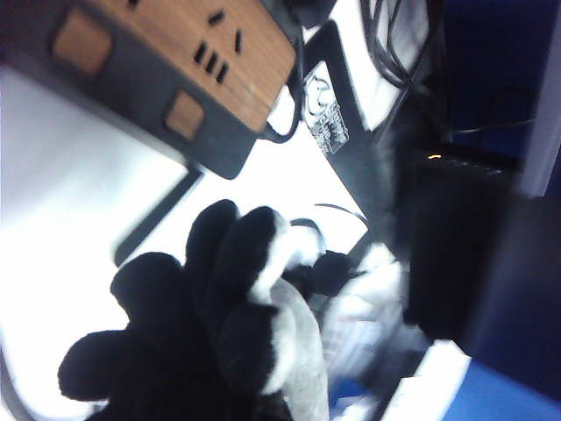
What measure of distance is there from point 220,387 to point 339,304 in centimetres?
35.4

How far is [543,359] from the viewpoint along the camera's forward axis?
453mm

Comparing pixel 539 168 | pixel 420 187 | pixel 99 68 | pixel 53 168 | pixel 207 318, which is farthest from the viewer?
pixel 420 187

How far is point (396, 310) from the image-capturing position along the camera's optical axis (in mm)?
510

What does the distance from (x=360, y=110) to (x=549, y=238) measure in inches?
7.47

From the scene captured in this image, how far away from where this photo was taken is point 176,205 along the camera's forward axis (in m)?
0.21

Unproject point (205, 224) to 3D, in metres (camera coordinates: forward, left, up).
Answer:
(0.119, 0.024, -0.005)

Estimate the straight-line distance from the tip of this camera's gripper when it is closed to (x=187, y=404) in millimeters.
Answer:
17

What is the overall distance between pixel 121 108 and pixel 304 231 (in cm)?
21.3

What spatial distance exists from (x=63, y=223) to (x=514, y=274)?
0.39 metres

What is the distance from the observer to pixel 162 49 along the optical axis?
13.6 cm

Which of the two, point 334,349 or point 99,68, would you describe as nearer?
point 99,68

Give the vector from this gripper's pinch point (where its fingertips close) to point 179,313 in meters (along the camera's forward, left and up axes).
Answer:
(0.018, 0.021, 0.008)

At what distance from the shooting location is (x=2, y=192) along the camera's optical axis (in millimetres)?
147

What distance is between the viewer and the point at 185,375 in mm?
102

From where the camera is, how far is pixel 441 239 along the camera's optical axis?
0.44m

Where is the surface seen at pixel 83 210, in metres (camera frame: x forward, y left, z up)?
(0.176, 0.088, -0.001)

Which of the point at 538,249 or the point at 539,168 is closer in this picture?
the point at 539,168

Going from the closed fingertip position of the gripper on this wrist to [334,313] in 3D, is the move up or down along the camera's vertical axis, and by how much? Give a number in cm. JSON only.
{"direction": "down", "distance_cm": 7.2}

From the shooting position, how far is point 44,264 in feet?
0.56

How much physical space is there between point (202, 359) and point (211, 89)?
0.330ft

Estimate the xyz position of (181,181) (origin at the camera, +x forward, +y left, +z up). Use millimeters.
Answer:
(213, 55, 15)

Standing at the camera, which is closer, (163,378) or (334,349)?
(163,378)

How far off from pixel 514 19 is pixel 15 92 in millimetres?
402

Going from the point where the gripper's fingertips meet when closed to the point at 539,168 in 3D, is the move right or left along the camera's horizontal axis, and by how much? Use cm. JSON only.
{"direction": "right", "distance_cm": 18.0}

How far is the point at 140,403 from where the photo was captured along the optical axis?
0.10m

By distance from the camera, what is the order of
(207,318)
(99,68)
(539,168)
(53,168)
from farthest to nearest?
1. (539,168)
2. (53,168)
3. (99,68)
4. (207,318)
